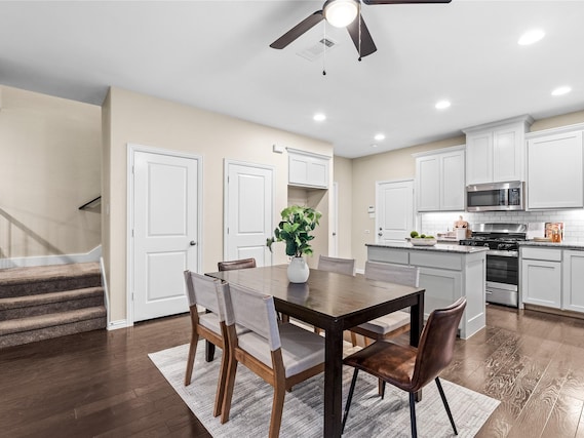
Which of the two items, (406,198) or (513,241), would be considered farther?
(406,198)

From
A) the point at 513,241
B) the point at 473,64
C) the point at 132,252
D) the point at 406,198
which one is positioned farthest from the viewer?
the point at 406,198

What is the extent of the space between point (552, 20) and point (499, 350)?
2.83 m

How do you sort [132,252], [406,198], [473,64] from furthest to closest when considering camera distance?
[406,198]
[132,252]
[473,64]

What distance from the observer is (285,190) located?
5.18 m

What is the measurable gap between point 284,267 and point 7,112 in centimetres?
467

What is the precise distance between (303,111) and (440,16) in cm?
224

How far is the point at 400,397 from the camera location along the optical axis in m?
2.10

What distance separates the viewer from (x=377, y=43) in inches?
102

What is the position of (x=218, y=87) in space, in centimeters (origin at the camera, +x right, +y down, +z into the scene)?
(-86, -153, 356)

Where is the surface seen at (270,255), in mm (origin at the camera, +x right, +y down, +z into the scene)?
(-346, 598, 4927)

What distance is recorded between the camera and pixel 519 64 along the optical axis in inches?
115

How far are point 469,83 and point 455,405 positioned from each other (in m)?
3.18

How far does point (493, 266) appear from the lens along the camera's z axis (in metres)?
4.45

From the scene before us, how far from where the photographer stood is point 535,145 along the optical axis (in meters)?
4.29

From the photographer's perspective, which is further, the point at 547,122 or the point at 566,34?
the point at 547,122

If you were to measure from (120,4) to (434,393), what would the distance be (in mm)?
3572

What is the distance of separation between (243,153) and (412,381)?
3.87 m

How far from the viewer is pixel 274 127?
5.01 m

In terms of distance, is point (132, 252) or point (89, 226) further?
point (89, 226)

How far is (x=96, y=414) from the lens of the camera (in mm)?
1968

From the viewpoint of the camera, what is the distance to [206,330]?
7.36 ft

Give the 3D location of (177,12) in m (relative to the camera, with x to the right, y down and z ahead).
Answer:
(-0.85, -1.53, 2.27)
